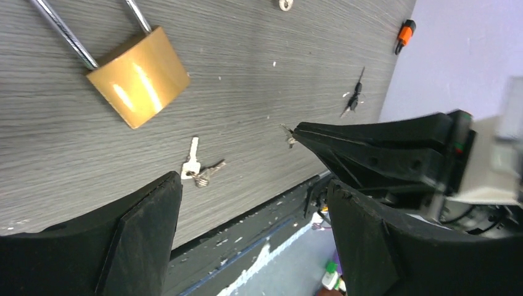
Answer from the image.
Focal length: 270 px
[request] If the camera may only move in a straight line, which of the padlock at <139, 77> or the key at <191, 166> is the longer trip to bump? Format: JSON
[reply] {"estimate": "the key"}
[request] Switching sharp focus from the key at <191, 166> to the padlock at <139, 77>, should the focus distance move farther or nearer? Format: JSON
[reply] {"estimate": "nearer"}
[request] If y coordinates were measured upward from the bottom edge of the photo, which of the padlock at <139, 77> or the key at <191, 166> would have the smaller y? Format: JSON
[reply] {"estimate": "the key"}
